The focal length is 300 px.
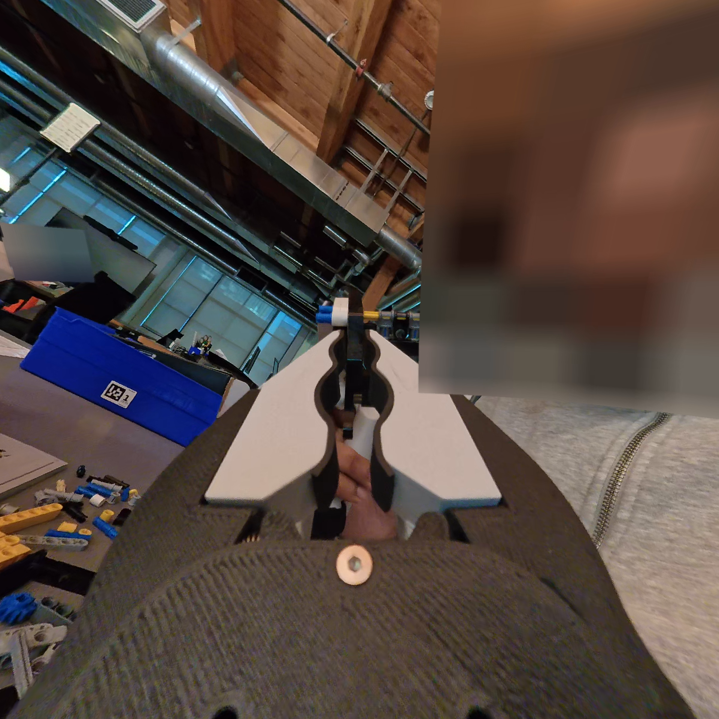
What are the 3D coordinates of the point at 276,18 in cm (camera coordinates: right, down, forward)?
(-67.3, -277.6, 245.8)

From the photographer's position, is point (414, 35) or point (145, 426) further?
point (414, 35)

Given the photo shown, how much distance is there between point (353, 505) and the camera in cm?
25.3

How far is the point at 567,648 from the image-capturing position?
4.2 cm

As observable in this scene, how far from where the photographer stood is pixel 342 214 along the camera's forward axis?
2.87 meters

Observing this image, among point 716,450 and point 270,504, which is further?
point 716,450

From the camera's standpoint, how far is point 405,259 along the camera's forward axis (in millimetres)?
3021

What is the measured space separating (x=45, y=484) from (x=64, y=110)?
3233 millimetres

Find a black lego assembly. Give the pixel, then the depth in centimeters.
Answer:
(353,350), 14.2 centimeters

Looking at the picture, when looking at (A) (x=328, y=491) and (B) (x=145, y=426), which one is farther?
(B) (x=145, y=426)

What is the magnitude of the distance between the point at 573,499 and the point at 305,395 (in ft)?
0.71

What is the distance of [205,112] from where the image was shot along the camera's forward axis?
2575 millimetres

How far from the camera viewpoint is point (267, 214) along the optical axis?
4601mm

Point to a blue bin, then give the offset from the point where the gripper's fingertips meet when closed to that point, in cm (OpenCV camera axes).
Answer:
(117, 373), offset (-39.1, 3.7, 33.3)

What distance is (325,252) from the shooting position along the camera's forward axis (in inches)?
184.11

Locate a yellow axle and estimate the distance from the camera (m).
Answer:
[371, 314], 0.157 m

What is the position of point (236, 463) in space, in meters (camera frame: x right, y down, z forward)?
(-0.029, 0.025, 0.072)

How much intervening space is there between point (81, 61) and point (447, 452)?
601.3 cm

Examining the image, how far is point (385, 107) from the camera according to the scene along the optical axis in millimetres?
2649

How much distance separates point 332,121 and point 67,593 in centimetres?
325.9

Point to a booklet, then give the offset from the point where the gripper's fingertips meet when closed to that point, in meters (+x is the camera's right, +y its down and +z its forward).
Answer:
(23,467), offset (-0.265, 0.099, 0.085)
